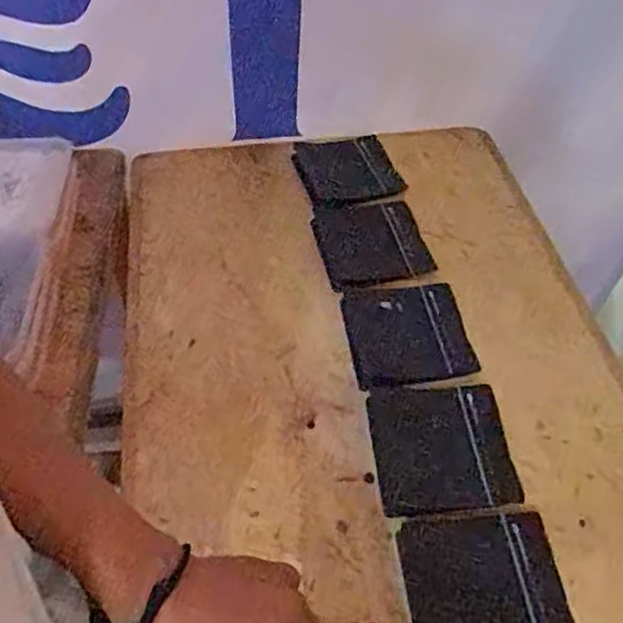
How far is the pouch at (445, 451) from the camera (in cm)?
70.1
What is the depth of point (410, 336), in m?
0.796
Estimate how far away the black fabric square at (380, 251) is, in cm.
89.9
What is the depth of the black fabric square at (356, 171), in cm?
99.3
